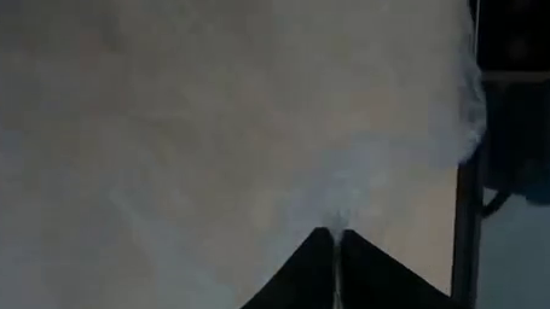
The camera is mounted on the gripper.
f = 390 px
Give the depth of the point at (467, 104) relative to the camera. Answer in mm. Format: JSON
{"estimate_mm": 208}

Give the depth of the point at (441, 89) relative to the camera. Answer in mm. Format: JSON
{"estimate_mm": 201}

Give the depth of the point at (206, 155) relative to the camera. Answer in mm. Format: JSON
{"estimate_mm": 169}

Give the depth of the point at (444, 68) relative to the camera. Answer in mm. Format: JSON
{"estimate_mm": 199}

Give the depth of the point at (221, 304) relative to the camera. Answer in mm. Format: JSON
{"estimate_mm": 185}

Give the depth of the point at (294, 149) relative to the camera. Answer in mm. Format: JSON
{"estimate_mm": 181}

